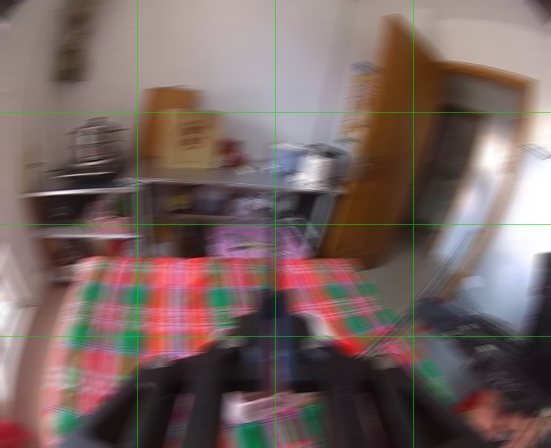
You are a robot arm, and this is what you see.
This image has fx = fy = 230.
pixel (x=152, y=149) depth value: 120.9 centimetres.
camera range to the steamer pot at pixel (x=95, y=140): 84.5 centimetres.
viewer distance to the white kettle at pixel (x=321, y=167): 119.4 centimetres.
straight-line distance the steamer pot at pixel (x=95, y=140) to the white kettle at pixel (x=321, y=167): 119.6 centimetres.
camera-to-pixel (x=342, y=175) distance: 151.5 centimetres.
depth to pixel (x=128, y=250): 113.6 centimetres.
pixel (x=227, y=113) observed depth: 131.5 centimetres.
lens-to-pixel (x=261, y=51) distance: 117.0 centimetres.
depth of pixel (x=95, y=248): 115.7 centimetres.
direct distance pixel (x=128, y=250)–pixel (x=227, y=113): 101.8 centimetres.
